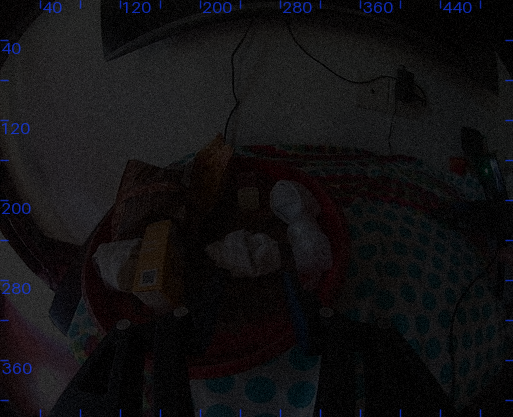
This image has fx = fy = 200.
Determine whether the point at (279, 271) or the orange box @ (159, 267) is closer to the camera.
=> The orange box @ (159, 267).
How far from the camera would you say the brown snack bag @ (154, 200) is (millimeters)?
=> ~190 mm.
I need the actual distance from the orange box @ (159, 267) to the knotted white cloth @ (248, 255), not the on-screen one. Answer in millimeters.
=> ~81 mm.
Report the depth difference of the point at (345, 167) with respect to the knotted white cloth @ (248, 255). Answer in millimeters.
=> ~179 mm.
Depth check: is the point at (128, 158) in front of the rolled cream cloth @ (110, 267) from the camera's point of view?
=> No.
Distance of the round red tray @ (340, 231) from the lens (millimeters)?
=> ~186 mm.
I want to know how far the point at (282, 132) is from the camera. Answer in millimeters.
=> ~406 mm.
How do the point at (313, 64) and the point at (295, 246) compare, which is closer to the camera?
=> The point at (295, 246).
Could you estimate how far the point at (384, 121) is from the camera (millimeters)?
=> ~337 mm.
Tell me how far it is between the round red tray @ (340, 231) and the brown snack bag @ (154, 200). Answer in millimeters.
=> ~196 mm.
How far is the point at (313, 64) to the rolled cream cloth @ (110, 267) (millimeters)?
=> ~473 mm.
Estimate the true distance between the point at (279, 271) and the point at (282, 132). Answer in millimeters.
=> ~327 mm.
